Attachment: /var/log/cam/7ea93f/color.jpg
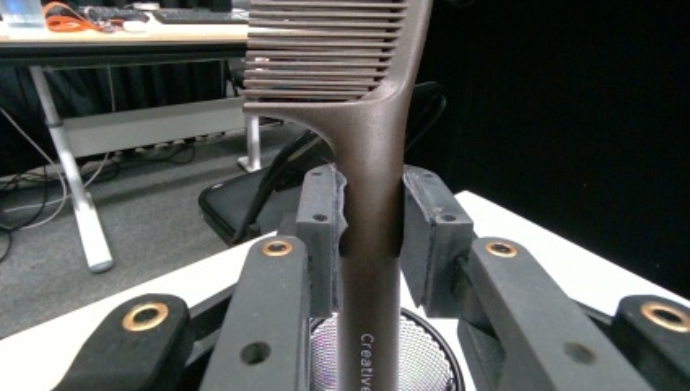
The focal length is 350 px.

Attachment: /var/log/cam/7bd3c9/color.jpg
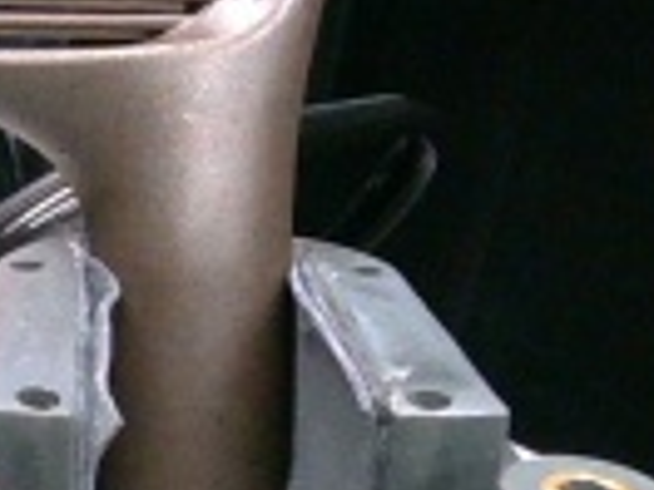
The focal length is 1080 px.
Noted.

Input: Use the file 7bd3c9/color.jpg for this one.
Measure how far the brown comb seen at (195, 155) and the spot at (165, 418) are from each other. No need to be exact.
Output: 1 inch
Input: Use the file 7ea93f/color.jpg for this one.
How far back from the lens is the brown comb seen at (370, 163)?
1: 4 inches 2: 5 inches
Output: 1
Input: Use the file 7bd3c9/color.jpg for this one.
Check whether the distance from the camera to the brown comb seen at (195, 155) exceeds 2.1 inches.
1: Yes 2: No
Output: 1
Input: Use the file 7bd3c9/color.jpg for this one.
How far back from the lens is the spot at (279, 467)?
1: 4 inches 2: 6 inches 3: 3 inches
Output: 1
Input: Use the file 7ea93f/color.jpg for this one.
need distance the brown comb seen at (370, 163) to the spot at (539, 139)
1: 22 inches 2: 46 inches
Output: 2
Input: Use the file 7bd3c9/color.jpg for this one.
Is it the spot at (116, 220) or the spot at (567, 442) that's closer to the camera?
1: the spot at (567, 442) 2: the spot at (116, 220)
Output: 2
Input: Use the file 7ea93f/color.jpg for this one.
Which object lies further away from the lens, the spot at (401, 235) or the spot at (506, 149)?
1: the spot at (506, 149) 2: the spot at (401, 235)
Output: 1
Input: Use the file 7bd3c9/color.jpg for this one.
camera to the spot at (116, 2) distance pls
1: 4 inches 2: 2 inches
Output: 1
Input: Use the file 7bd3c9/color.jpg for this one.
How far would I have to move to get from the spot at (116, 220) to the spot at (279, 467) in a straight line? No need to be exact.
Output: 1 inch
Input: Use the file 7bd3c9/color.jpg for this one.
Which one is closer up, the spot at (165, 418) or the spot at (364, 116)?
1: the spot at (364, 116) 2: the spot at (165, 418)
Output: 2
